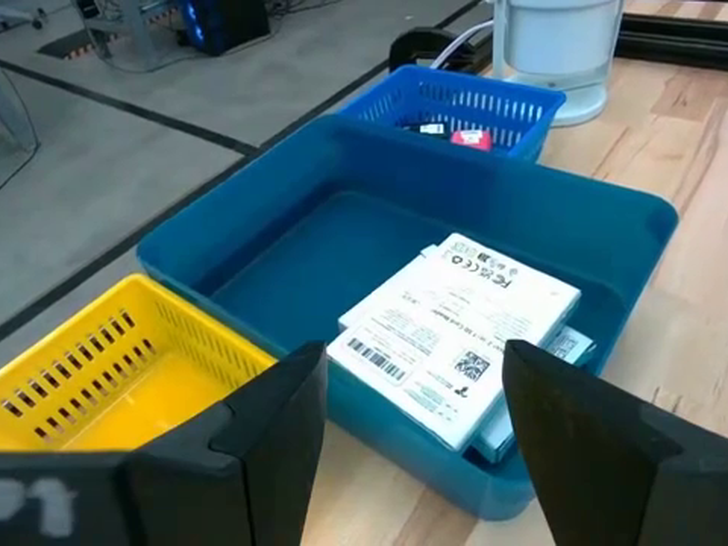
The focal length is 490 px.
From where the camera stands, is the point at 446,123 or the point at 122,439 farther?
the point at 446,123

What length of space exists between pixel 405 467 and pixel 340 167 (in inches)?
9.60

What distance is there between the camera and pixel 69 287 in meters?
1.68

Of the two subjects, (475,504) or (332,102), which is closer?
(475,504)

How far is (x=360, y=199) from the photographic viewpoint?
39.8cm

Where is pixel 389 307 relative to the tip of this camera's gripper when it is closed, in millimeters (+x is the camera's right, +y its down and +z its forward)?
(1, -2, 159)

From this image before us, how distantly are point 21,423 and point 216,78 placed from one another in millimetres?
2853

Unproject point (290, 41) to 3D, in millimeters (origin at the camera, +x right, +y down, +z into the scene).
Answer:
(-450, -1422, 3033)

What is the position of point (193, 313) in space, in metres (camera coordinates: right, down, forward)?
(-0.087, 0.021, 0.253)

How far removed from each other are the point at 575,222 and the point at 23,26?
4823 mm

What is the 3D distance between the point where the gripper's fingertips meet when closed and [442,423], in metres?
0.12

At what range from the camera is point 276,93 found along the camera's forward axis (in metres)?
2.53

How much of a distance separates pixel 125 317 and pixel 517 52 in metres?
0.37

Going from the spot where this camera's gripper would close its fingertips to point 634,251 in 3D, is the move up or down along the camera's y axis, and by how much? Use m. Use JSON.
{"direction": "up", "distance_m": 0.033}

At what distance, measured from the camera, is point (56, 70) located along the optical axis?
3233mm

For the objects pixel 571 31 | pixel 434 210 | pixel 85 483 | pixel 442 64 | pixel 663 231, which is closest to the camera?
pixel 85 483

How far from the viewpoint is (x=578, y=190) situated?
27.9 centimetres

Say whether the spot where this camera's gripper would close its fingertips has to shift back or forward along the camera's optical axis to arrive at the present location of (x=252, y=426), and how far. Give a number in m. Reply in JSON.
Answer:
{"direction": "back", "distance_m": 0.042}

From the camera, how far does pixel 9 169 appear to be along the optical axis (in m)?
2.35

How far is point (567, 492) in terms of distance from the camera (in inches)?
3.08

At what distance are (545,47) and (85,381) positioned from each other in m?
0.42

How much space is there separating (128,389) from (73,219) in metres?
1.97

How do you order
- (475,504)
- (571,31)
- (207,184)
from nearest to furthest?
(475,504) → (571,31) → (207,184)

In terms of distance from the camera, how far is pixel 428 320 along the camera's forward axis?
0.26 metres

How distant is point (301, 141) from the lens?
1.197ft

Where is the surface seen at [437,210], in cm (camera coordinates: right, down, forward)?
(5.4, -4.6, 36.0)

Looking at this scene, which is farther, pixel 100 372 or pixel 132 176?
pixel 132 176
